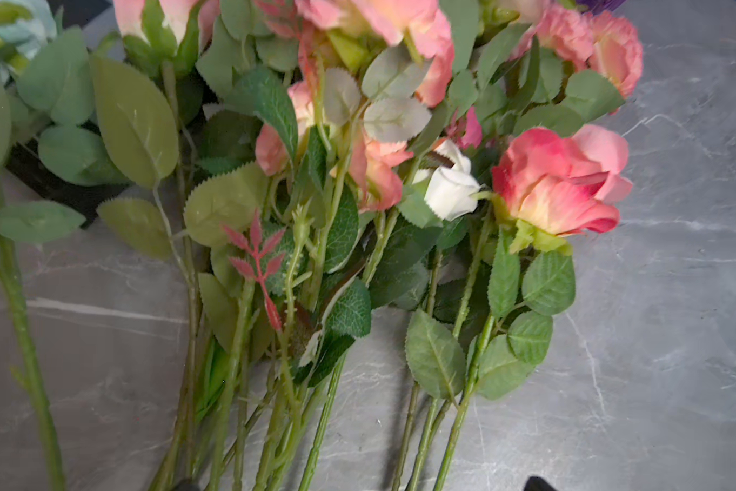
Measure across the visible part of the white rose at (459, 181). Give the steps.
Actual span ≈ 3.2 cm
Opposite edges: (430, 175), (481, 187)
Span in the image = √((481 − 430)² + (187 − 175)²) = 52 px
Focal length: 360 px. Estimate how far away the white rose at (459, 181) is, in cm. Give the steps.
Depth = focal length × actual span / span in the image = 360 × 3.2 / 52 = 22.2 cm
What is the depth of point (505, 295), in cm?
22.8
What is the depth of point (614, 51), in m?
0.274
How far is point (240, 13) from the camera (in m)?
0.188
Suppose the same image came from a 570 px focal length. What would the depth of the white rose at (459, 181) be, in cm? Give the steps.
Depth = focal length × actual span / span in the image = 570 × 3.2 / 52 = 35.1 cm
